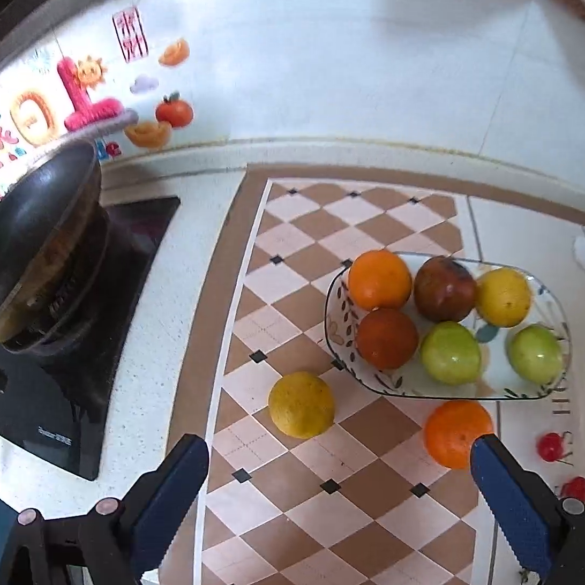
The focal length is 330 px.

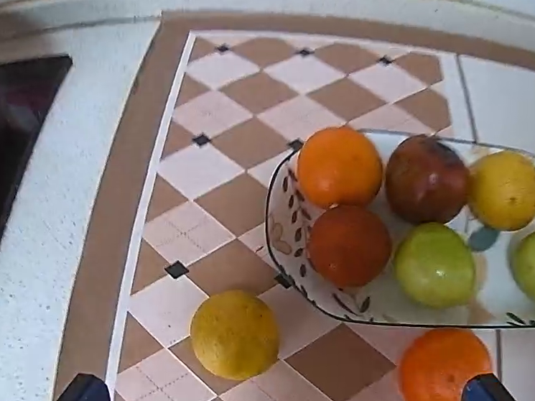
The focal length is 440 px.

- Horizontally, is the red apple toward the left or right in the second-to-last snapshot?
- right
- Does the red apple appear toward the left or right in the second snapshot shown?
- right
